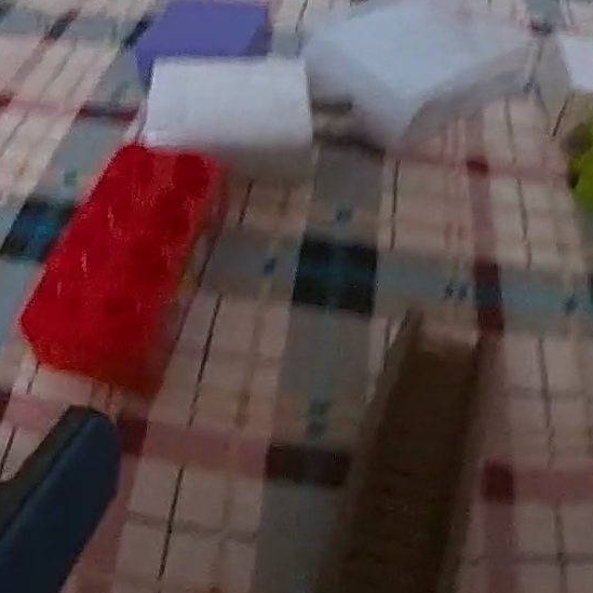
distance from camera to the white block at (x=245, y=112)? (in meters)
Approx. 0.182 m
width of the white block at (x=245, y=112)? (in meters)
Approx. 0.048 m
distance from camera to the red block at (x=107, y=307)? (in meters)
Approx. 0.131 m
